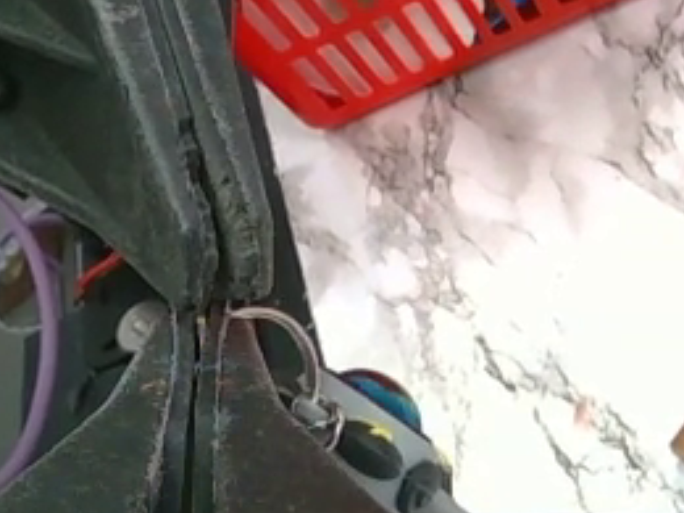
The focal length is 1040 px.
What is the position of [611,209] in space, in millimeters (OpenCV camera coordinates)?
(108, -19, 427)

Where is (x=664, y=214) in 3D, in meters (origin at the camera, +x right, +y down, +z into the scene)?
(0.125, -0.017, 0.414)

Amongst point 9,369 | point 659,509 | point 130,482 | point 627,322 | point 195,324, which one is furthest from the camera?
point 9,369

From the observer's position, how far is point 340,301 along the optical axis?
1.523 feet

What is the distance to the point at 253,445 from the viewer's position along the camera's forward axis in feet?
0.32

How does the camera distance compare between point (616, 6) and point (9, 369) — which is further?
point (9, 369)

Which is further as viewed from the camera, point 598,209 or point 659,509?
point 598,209

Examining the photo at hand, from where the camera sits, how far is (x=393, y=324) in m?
0.45

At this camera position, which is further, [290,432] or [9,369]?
[9,369]

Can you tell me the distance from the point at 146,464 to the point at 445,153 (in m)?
0.40

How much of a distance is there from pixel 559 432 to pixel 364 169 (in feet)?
0.57

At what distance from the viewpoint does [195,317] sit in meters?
0.14

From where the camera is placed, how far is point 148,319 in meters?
0.50

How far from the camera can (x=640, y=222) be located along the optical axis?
1.370ft

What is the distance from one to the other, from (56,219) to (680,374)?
363 mm

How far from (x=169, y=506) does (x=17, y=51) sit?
0.11 meters

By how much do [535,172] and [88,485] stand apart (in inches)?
15.25

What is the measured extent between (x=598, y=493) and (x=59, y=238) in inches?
13.20

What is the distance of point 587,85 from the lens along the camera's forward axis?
47.0cm

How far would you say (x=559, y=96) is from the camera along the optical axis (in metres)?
0.47

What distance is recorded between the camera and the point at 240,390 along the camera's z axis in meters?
0.11

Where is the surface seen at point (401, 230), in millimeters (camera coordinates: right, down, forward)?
(26, -12, 471)

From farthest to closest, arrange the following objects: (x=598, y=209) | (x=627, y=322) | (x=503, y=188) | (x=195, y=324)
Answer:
1. (x=503, y=188)
2. (x=598, y=209)
3. (x=627, y=322)
4. (x=195, y=324)
